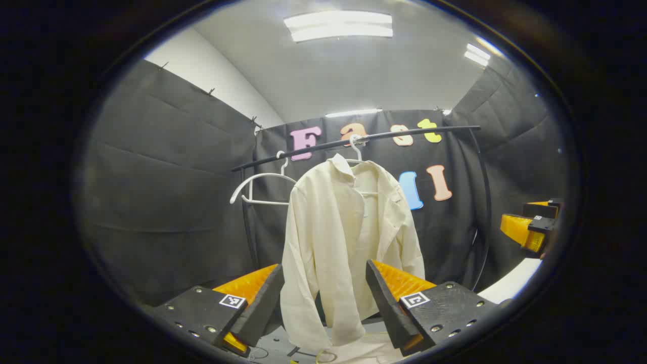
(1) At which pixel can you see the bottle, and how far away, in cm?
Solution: I'd need a view that shows the bottle, and this one doesn't.
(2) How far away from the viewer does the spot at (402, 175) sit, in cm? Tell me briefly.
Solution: 103.5 cm, roughly.
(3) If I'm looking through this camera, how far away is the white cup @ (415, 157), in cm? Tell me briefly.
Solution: I can't see the white cup here.
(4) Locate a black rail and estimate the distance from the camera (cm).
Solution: (414, 132), 42.9 cm
